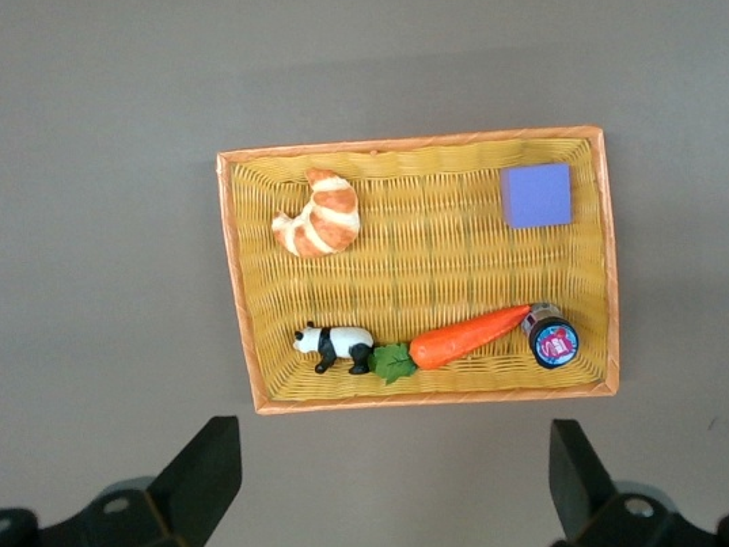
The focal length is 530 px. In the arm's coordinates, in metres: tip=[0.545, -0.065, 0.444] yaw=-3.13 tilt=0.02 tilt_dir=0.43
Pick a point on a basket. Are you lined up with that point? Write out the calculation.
Basket: pixel (437, 259)
Going straight down, the gripper lands at: (428, 267)
Error right in the image ≈ 0.010 m
Error up in the image ≈ 0.009 m
Image right, in the arm's axes = (cos(yaw), sin(yaw)) = (cos(-3.13), sin(-3.13)) = (-1.000, -0.012)
Image up, in the arm's axes = (-sin(yaw), cos(yaw)) = (0.012, -1.000)
Move = error right × image right + error up × image up = 0.010 × (-1.000, -0.012) + 0.009 × (0.012, -1.000) = (-0.010, -0.009) m
Goal = tip + move = (0.545, -0.065) + (-0.010, -0.009) = (0.535, -0.074) m
Distance to move = √((-0.010)² + (-0.009)²) = 0.013 m
Lined up (within 0.02 m)? 0.013 < 0.02, so yes
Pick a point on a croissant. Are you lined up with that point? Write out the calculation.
Croissant: pixel (325, 228)
Going straight down, the gripper lands at: (428, 267)
Error right in the image ≈ -0.107 m
Error up in the image ≈ 0.049 m
Image right, in the arm's axes = (cos(yaw), sin(yaw)) = (cos(-3.13), sin(-3.13)) = (-1.000, -0.012)
Image up, in the arm's axes = (-sin(yaw), cos(yaw)) = (0.012, -1.000)
Move = error right × image right + error up × image up = -0.107 × (-1.000, -0.012) + 0.049 × (0.012, -1.000) = (0.108, -0.048) m
Goal = tip + move = (0.545, -0.065) + (0.108, -0.048) = (0.653, -0.113) m
Distance to move = √(0.108² + (-0.048)²) = 0.118 m
Lined up (within 0.02 m)? 0.118 ≥ 0.02, so no
